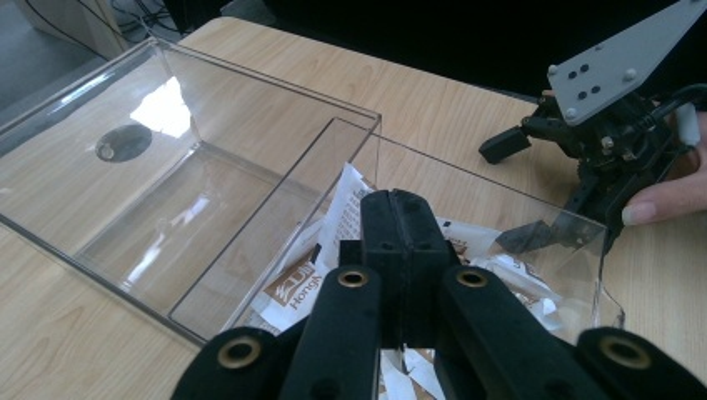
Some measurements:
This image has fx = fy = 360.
pixel column 497, row 262 vs the lid at column 167, row 167, which is further away the lid at column 167, row 167
What's the range from the camera to the packets at column 309, row 282? 0.213 meters
Which lies at the greater depth: pixel column 697, row 217 or pixel column 310, row 55? pixel column 310, row 55
Depth estimate for pixel column 25, row 185, please. 0.228 meters
How far does the camera sit from pixel column 517, row 127? 0.318 meters
Judge whether pixel column 250, row 200 lies more than 0.4 meters away from the camera. no
Calculate the distance from pixel column 497, row 262 to pixel column 250, row 200. 0.207 meters
